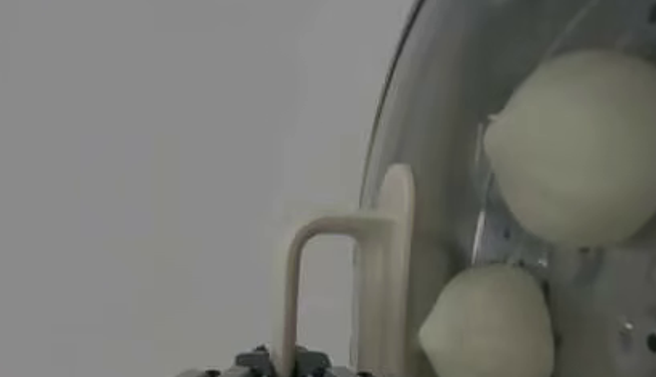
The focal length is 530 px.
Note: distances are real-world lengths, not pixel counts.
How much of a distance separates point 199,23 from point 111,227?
211 millimetres

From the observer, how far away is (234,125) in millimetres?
503

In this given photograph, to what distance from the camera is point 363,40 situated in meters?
0.519

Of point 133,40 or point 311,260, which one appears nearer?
point 133,40

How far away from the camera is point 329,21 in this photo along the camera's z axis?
0.515m

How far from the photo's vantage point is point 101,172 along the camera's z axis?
1.590 feet

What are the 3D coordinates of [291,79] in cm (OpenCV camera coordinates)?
(-3.7, -10.2, 50.8)

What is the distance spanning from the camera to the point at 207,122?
19.71 inches

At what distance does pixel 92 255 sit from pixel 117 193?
6.6 centimetres

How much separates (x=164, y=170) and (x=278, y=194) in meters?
0.112

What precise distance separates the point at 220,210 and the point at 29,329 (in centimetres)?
22.2

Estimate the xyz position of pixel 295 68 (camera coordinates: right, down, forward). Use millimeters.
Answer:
(-32, -113, 509)

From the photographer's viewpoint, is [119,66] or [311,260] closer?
[119,66]

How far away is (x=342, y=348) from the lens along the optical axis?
53.5 centimetres

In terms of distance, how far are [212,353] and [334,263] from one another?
0.495ft

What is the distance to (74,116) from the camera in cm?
47.8

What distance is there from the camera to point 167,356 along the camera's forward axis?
0.495 metres

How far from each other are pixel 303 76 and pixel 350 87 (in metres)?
0.045

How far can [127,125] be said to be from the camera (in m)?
0.489

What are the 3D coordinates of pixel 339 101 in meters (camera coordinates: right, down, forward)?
(0.008, -0.081, 0.514)
